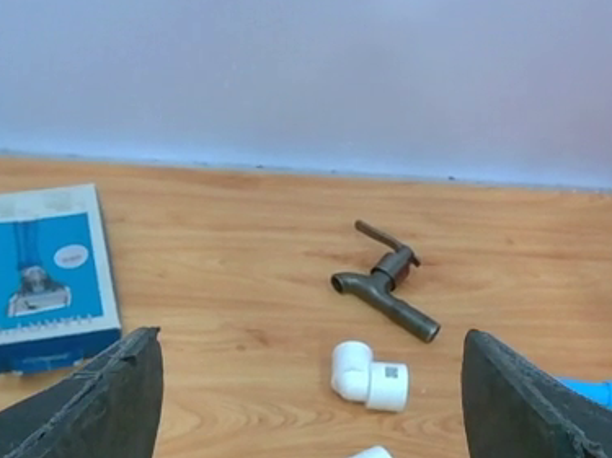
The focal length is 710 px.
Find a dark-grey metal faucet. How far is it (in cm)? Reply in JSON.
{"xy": [369, 286], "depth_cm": 64.0}
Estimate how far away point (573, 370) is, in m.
0.62
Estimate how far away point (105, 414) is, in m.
0.10
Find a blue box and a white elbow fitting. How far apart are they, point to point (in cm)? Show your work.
Blue box: at (43, 321), depth ≈ 54.4 cm
White elbow fitting: at (369, 382), depth ≈ 54.1 cm
Offset across the image ≈ 25.6 cm
Depth offset = 54.4 - 54.1 = 0.3 cm
Total distance = √(offset across the image² + depth offset²) = √(25.6² + 0.3²) = 25.6 cm
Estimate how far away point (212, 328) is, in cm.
60.3
